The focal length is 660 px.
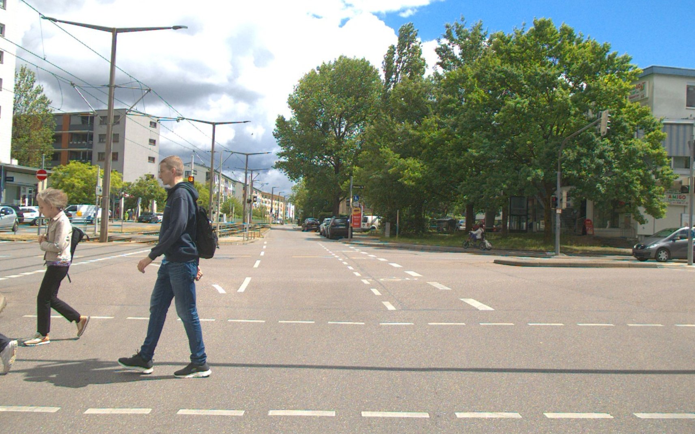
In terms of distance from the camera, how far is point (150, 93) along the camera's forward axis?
3073 cm

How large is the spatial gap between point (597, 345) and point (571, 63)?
31.2 metres

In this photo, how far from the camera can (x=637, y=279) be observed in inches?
617

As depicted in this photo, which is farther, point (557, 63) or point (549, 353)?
point (557, 63)

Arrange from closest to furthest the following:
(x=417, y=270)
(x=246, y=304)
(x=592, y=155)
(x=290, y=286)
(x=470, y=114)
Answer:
(x=246, y=304) < (x=290, y=286) < (x=417, y=270) < (x=592, y=155) < (x=470, y=114)

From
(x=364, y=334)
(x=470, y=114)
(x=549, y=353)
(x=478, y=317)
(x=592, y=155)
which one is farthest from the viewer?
(x=470, y=114)

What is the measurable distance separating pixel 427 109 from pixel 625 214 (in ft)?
49.2

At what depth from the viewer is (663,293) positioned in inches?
502

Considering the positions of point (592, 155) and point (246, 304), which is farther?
point (592, 155)

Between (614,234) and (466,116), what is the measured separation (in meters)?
14.1

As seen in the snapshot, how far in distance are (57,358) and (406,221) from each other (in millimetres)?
42107

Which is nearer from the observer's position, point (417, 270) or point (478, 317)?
point (478, 317)

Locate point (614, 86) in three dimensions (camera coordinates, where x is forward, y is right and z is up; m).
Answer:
(33.22, 13.57, 6.35)

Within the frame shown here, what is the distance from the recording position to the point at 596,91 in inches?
1310

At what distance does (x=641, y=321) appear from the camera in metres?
9.34

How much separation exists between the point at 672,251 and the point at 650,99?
14.8 meters

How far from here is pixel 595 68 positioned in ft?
113

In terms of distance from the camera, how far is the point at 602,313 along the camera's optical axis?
1012 centimetres

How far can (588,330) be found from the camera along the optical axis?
8591 mm

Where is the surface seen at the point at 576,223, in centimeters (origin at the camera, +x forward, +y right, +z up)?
(4776, 1667, -42)

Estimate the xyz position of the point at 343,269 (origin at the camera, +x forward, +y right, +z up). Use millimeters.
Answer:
(17997, -97, -1383)

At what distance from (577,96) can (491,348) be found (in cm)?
2865

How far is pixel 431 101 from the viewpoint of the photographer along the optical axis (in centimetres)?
4644
